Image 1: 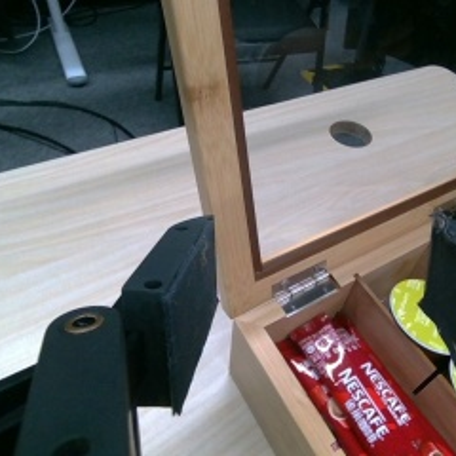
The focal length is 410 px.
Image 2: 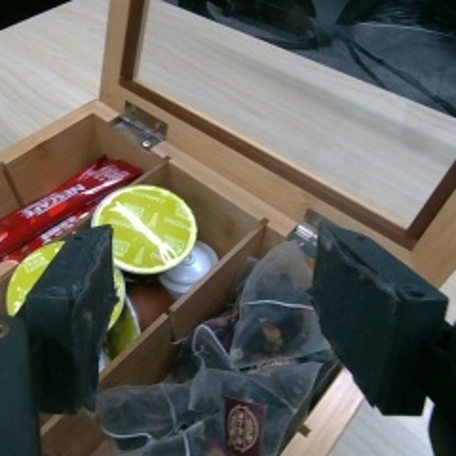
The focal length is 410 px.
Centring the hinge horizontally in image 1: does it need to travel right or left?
Left

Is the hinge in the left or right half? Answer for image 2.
Left

